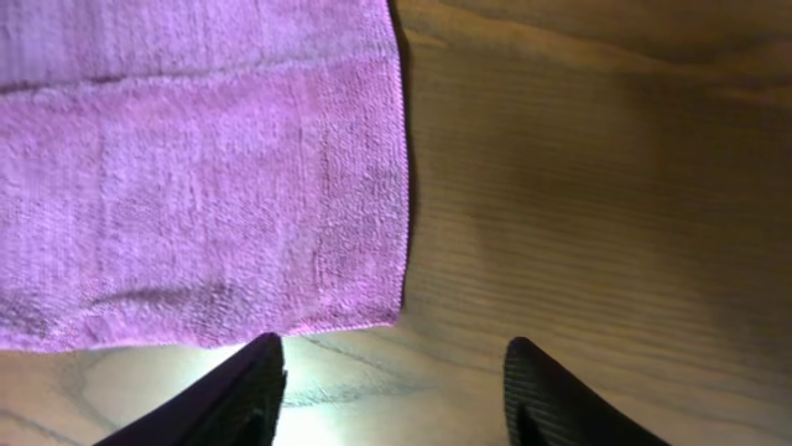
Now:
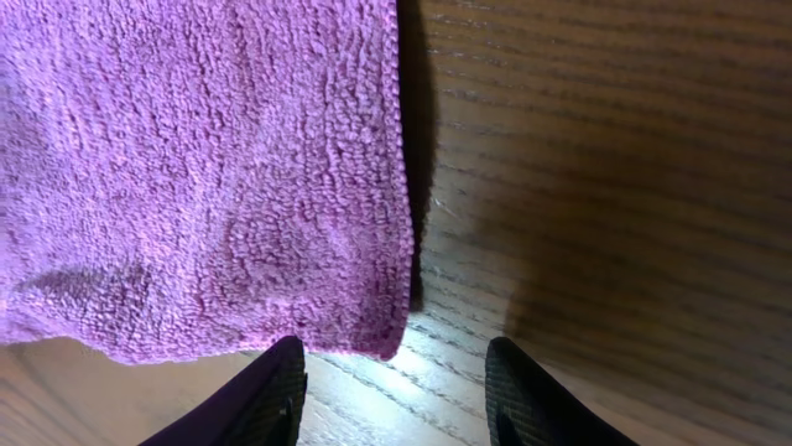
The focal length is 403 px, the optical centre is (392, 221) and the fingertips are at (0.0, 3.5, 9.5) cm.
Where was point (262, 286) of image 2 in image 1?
[327, 288]
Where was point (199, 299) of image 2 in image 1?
[288, 295]
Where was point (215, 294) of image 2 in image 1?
[300, 292]
